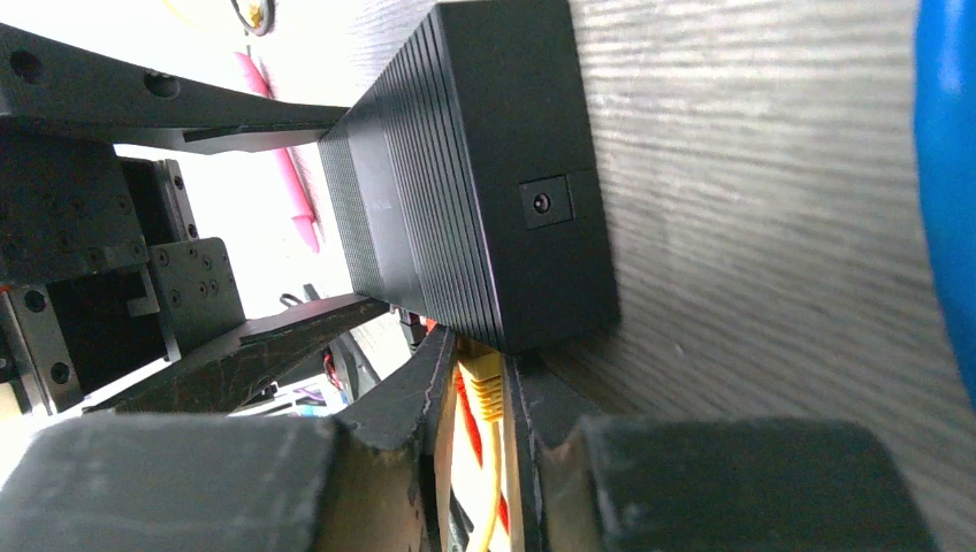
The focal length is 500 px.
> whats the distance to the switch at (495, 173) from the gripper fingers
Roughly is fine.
7 cm
